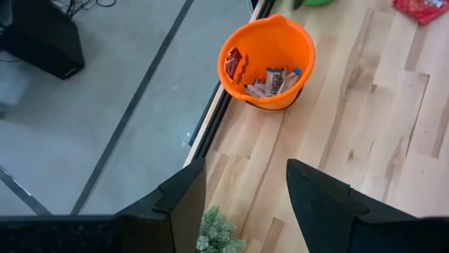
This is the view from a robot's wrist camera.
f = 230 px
Distance from the end of the fingers to the plant, please.
A: 17.2 cm
B: 10.0 cm
C: 29.6 cm
Answer: C
What is the projected distance from the fingertips to the orange basket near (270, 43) along the approach direction?
A: 18.4 cm
B: 39.0 cm
Answer: B
What left-right shift would put the TCP in line with the orange basket?
A: right: 7.7 cm
B: left: 7.7 cm
Answer: A
To point my fingers straight at the orange basket, up or down in my image?
A: down
B: up
Answer: B
